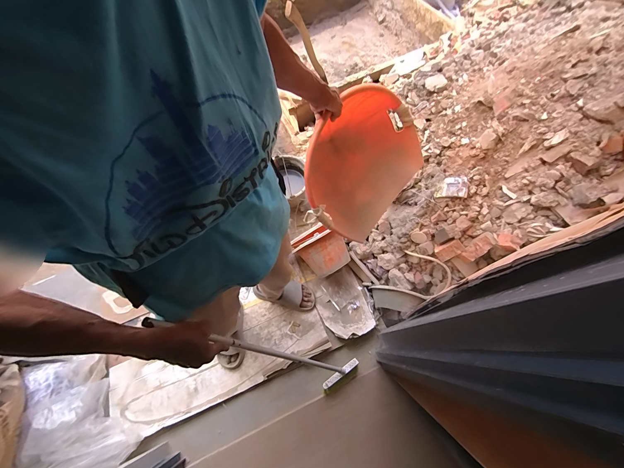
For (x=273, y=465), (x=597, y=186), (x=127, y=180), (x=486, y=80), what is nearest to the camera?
(x=127, y=180)

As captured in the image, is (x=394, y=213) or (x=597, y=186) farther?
(x=394, y=213)

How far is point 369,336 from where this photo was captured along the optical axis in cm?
109.7

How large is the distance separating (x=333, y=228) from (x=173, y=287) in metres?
0.509

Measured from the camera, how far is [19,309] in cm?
30.7

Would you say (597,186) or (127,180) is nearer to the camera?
(127,180)

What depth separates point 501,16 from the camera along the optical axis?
141.2 cm

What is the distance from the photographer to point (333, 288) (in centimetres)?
117.8

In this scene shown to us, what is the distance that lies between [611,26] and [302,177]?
1176mm

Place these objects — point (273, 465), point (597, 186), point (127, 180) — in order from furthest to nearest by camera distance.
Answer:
point (273, 465), point (597, 186), point (127, 180)

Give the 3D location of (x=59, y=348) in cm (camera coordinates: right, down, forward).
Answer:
(-31.7, 14.4, 32.9)

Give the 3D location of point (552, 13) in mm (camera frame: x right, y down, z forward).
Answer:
(1143, -1047, 1245)

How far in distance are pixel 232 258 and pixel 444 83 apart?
1183 millimetres

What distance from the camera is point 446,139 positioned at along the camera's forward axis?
106.9cm

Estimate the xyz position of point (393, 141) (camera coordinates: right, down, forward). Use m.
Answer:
(0.275, -0.316, 0.892)

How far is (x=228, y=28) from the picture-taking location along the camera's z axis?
20.5cm

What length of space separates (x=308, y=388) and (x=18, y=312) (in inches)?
36.39

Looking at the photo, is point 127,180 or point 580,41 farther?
point 580,41

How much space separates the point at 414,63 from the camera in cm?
151.5

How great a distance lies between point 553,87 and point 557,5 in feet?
2.701

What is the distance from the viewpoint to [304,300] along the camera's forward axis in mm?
1138

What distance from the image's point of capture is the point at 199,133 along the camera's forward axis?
21.4cm

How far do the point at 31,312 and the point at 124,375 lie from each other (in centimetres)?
103.9
